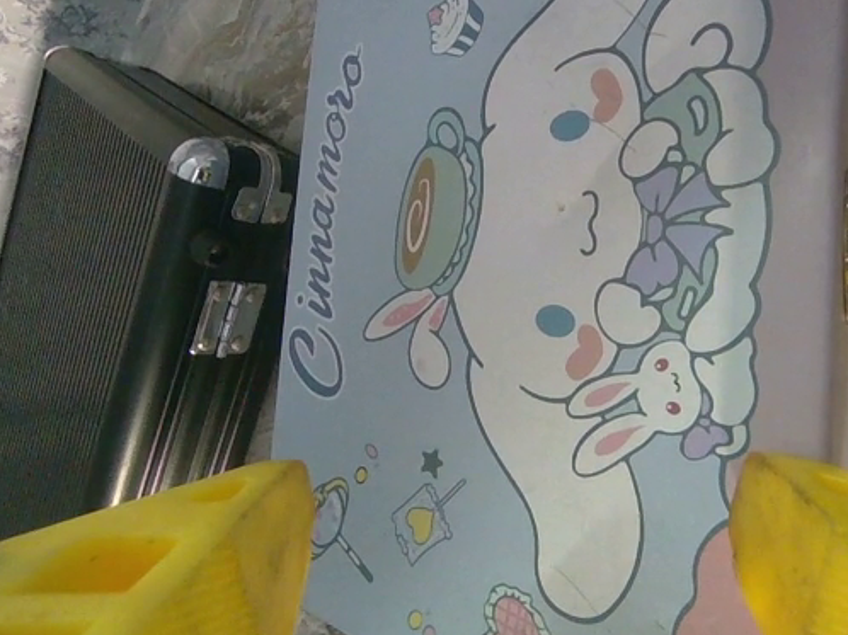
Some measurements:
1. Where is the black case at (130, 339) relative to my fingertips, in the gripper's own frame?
Left by 14.9 cm, down by 6.9 cm, forward by 13.9 cm.
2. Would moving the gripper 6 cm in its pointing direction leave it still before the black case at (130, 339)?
Yep.
